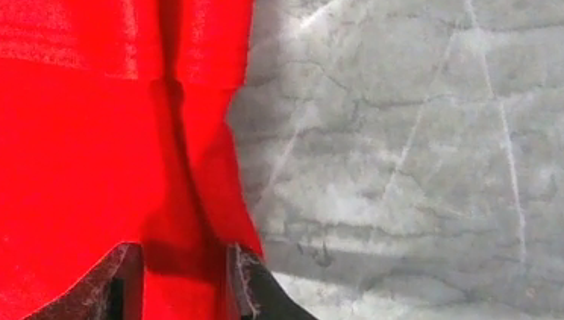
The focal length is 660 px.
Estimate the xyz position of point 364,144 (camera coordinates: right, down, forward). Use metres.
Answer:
(0.016, -0.003, 0.136)

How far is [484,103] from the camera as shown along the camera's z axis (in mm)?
127

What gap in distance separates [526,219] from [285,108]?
5.2 cm

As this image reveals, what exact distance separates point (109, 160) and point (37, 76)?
0.080 ft

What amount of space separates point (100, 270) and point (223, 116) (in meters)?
0.041

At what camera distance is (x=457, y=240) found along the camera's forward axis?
0.459ft

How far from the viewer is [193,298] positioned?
154 millimetres

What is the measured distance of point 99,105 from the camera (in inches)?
5.52

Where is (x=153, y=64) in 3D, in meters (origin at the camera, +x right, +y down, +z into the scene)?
(-0.026, -0.019, 0.131)

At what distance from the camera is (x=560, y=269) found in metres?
0.137

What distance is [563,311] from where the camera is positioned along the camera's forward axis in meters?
0.141

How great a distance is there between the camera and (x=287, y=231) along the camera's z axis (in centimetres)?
14.9

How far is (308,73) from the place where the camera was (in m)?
0.133

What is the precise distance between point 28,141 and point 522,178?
108 millimetres

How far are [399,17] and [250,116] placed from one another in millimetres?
36

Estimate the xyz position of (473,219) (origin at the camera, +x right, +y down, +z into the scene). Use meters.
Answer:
(0.038, 0.012, 0.137)

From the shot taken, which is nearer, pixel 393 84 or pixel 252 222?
pixel 393 84

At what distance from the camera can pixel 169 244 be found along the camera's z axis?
15.0 cm

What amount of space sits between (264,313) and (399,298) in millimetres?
58

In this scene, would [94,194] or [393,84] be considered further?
[94,194]

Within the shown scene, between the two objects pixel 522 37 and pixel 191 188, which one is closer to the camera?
pixel 522 37
